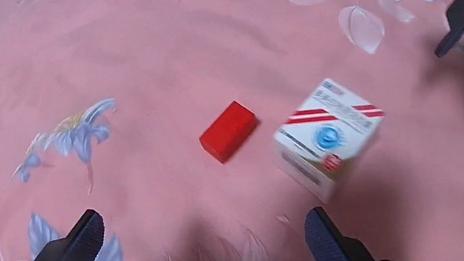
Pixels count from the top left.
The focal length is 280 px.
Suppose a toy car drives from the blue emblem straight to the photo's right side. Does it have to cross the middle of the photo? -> no
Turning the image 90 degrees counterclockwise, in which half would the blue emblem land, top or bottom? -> top
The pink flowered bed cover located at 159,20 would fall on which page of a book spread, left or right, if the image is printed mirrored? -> right
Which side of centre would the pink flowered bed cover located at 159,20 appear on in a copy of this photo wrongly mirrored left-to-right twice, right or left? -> left
